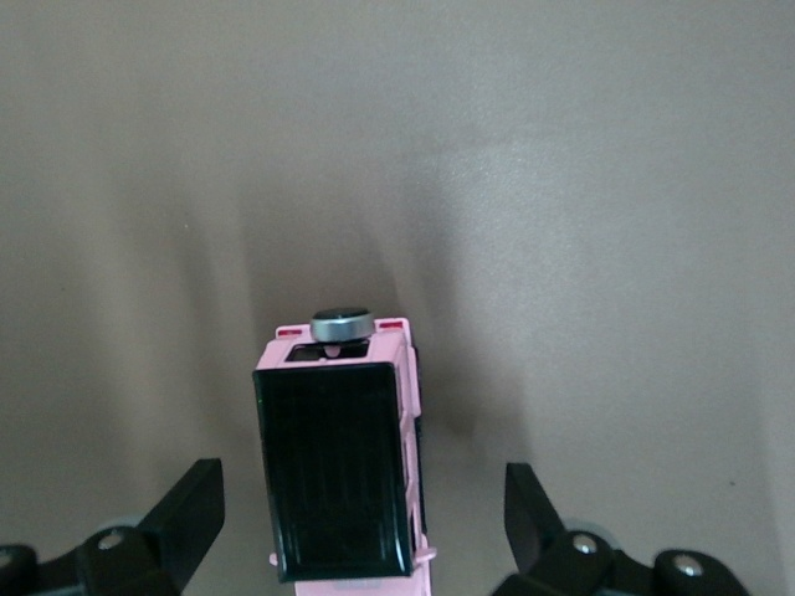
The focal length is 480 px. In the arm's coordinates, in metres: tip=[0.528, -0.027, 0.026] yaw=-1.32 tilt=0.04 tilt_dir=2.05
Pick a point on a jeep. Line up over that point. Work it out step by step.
Jeep: pixel (342, 466)
Spot straight below the gripper: (368, 474)
Gap right in the picture ≈ -0.004 m
Gap up in the picture ≈ 0.016 m
Picture right, in the arm's axes = (cos(yaw), sin(yaw)) = (cos(-1.32), sin(-1.32)) = (0.248, -0.969)
Picture up, in the arm's axes = (-sin(yaw), cos(yaw)) = (0.969, 0.248)
Move = gap right · picture right + gap up · picture up = -0.004 · (0.248, -0.969) + 0.016 · (0.969, 0.248) = (0.015, 0.008) m
Target = tip + move = (0.528, -0.027) + (0.015, 0.008) = (0.543, -0.019) m
Distance to move = √(0.015² + 0.008²) = 0.017 m
Lined up already (within 0.02 m)? 0.017 < 0.02, so yes
